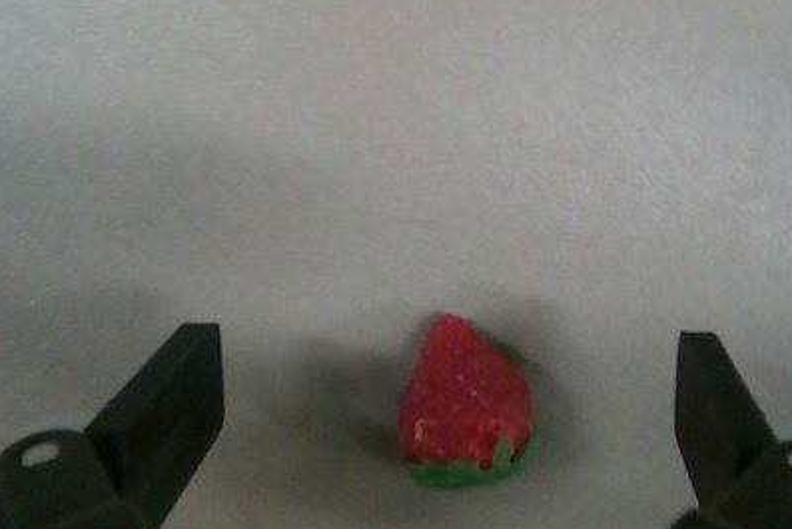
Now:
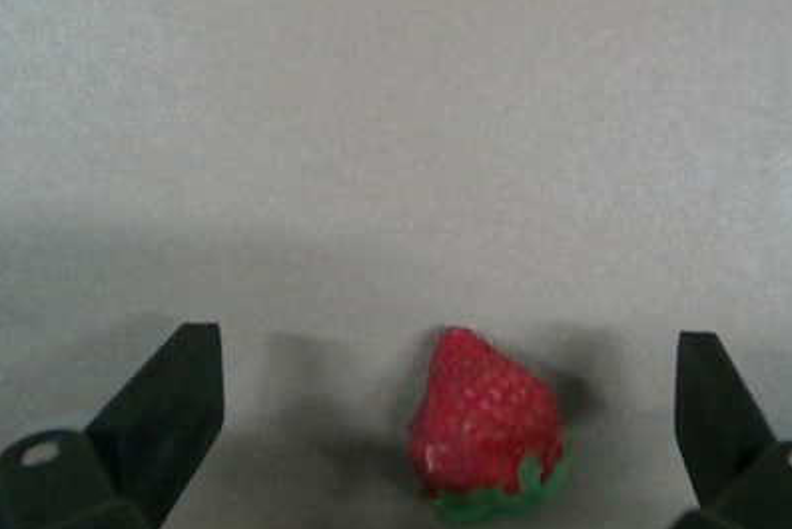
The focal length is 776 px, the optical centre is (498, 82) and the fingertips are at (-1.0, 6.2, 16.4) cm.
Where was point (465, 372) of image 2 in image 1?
[457, 358]
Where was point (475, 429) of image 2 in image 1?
[462, 411]
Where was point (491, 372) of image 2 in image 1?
[480, 361]
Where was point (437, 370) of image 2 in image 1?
[431, 352]
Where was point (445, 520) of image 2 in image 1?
[423, 482]
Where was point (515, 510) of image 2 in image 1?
[485, 481]
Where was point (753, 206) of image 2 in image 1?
[736, 212]
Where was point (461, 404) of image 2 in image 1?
[452, 387]
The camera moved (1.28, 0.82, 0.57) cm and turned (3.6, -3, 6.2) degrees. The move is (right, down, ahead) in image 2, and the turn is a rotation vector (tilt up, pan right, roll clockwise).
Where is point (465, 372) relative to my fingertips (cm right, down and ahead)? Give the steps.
Match in image 1: (457, 358)
Lens distortion: small
Without the rotation = (457, 358) rotated by (-3.6, 3, -6.2) degrees = (531, 415)
Shift in x = 531 - 465 = 66 px
Pixels from centre = 531 - 498 = 33 px
Depth = (focal length * move right - pixels from centre * move ahead) / shift = (776 * 1.28 - 33 * 0.57) / 66 = (993.28 - 18.81) / 66 = 974.47 / 66 = 14.8 cm
Right of the camera = (x - centre x) * depth / focal length = (465 - 498) * 14.8 / 776 = -0.6 cm
Down from the camera = (y - centre y) * depth / focal length = (372 - 82) * 14.8 / 776 = 5.5 cm
From the fingertips = (right, down, depth) - fingertips = (-0.6, 5.5, 14.8) - (-1.0, 6.2, 16.4) = (0.4, -0.7, -1.6) cm
Between the fingers? yes
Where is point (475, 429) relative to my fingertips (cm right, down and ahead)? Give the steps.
Match in image 1: (462, 411)
Lens distortion: small
Without the rotation = (462, 411) rotated by (-3.6, 3, -6.2) degrees = (542, 470)
Shift in x = 542 - 475 = 67 px
Pixels from centre = 542 - 498 = 44 px
Depth = (focal length * move right - pixels from centre * move ahead) / shift = (776 * 1.28 - 44 * 0.57) / 67 = (993.28 - 25.08) / 67 = 968.2 / 67 = 14.5 cm
Right of the camera = (x - centre x) * depth / focal length = (475 - 498) * 14.5 / 776 = -0.4 cm
Down from the camera = (y - centre y) * depth / focal length = (429 - 82) * 14.5 / 776 = 6.5 cm
From the fingertips = (right, down, depth) - fingertips = (-0.4, 6.5, 14.5) - (-1.0, 6.2, 16.4) = (0.6, 0.3, -1.9) cm
Between the fingers? yes
